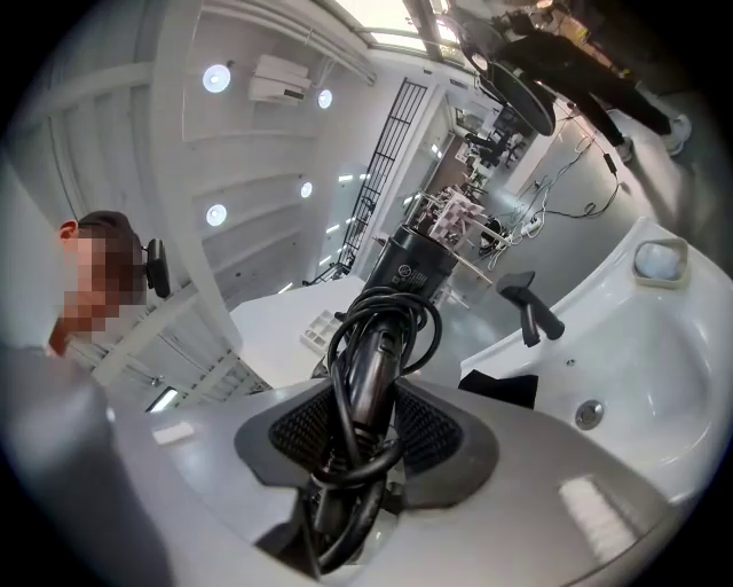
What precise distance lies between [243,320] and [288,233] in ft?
16.045

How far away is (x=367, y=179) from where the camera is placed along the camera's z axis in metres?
5.760

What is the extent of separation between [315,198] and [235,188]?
3473 millimetres

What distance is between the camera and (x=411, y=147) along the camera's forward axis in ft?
14.429

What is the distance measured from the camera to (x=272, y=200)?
17.628 ft

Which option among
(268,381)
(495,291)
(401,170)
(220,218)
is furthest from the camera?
(401,170)

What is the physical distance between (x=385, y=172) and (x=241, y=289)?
712.0cm

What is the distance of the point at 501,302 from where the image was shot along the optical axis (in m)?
1.196

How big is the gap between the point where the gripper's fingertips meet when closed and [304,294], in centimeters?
488.7

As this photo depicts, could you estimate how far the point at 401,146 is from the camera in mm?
4460

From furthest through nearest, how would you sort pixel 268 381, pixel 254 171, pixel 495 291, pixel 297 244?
pixel 297 244, pixel 254 171, pixel 268 381, pixel 495 291

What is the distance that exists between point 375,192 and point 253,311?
227.21 inches

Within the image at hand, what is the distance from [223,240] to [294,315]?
3.553 meters

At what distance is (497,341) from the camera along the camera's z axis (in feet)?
3.295

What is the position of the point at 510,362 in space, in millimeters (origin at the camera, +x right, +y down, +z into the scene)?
(352, 169, 334)

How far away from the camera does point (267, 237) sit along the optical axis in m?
6.158

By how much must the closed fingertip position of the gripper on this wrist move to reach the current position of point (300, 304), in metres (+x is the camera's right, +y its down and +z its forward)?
(-1.720, 0.227, 4.285)

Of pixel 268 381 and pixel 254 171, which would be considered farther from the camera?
pixel 254 171

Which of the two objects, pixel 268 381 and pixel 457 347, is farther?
pixel 268 381

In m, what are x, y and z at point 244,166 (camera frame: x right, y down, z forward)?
(-3.545, -3.704, 3.748)

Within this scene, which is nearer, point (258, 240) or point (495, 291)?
point (495, 291)

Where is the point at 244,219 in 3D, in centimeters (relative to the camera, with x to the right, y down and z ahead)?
(-404.4, -247.0, 480.5)

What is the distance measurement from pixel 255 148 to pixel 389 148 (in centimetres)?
424.4

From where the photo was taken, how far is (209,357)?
2243mm

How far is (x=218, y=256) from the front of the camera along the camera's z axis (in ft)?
14.702

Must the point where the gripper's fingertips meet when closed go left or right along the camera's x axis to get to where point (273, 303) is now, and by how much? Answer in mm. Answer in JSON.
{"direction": "left", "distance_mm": 2393}

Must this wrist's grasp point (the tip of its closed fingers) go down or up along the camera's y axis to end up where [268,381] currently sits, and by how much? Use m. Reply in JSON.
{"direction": "down", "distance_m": 1.380}
